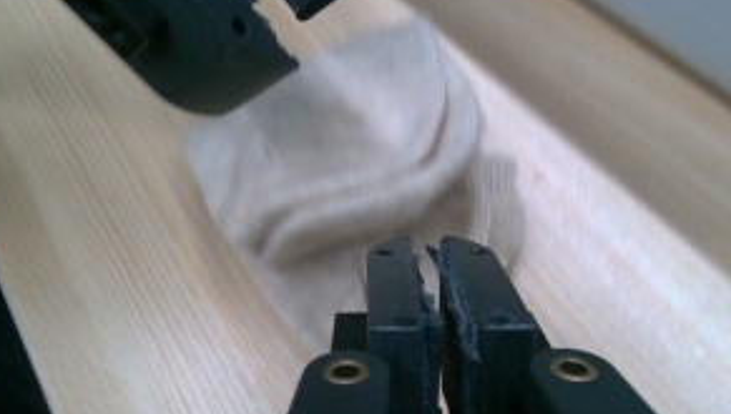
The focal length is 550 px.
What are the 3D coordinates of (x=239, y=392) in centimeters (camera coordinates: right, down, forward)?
(-3.6, 5.3, 15.4)

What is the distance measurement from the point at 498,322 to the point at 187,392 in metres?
0.122

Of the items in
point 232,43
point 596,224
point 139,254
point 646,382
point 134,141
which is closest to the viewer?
point 232,43

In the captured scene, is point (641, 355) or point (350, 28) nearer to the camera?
point (641, 355)

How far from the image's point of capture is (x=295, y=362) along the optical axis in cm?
15.6

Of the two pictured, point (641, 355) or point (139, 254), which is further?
point (139, 254)

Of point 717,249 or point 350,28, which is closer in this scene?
point 717,249

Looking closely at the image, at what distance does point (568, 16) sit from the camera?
200 millimetres

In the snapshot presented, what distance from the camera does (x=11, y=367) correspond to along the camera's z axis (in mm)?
262

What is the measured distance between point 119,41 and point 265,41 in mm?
24

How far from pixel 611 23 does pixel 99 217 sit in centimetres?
19.2

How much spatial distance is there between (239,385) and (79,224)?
86mm

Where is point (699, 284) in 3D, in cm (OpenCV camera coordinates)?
(9.3, 2.2, 14.7)

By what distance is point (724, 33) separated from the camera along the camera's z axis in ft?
0.510

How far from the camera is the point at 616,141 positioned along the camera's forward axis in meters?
0.173

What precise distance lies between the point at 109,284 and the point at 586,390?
0.164 meters

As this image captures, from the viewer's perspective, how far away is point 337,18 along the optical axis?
0.219 m

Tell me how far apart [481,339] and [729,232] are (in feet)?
0.425

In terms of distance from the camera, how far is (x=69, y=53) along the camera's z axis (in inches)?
9.25

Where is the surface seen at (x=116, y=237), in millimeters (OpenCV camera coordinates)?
(-85, 11, 187)

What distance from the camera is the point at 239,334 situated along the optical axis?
0.163m

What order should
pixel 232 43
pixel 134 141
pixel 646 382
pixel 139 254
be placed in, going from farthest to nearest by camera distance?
pixel 134 141, pixel 139 254, pixel 646 382, pixel 232 43

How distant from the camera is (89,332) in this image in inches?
6.74
